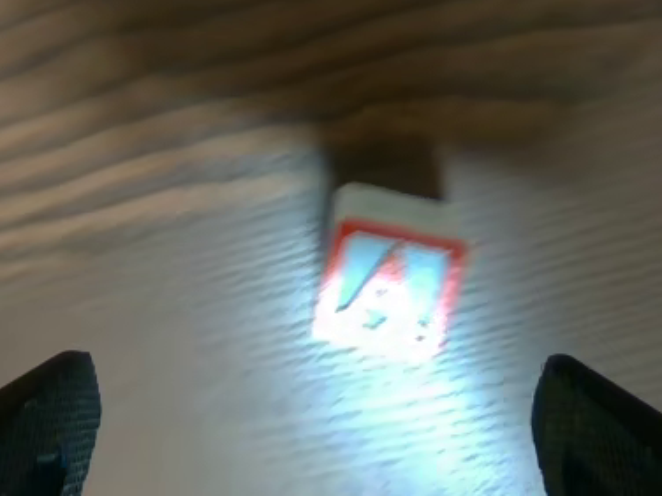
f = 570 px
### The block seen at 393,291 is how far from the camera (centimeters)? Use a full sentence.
The block seen at 393,291 is at a depth of 12.8 cm.

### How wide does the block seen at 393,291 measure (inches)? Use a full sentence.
The block seen at 393,291 has a width of 1.2 in.

